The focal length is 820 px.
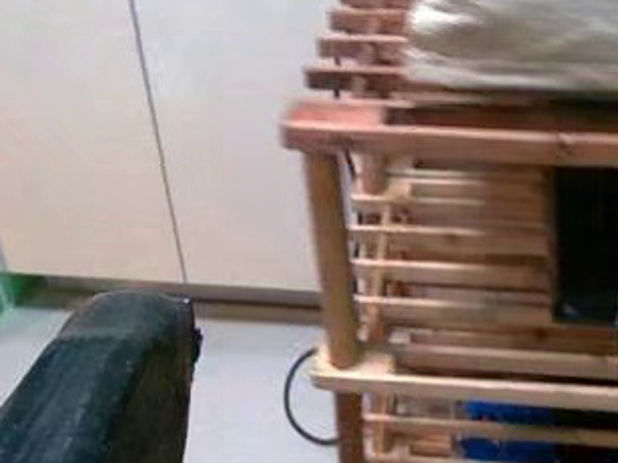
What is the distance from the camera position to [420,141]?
400 millimetres

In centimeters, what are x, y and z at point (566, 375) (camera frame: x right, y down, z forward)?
(17.0, 9.5, 52.4)

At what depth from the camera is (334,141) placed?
1.370 feet

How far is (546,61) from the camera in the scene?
364 mm

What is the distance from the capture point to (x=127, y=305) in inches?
3.36

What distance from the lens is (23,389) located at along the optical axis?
0.07 meters

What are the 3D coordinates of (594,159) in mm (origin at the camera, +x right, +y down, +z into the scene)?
(138, -35, 386)

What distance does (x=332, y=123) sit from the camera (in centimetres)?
41.5

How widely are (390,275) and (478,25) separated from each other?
0.32 meters

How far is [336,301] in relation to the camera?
529mm

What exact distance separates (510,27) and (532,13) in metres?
0.01

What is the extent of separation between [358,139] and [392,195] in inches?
13.32

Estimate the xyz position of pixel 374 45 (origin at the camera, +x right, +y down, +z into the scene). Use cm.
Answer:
(3.6, -10.3, 45.1)

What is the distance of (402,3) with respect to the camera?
59.1cm

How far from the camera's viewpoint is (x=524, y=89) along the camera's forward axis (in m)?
0.38
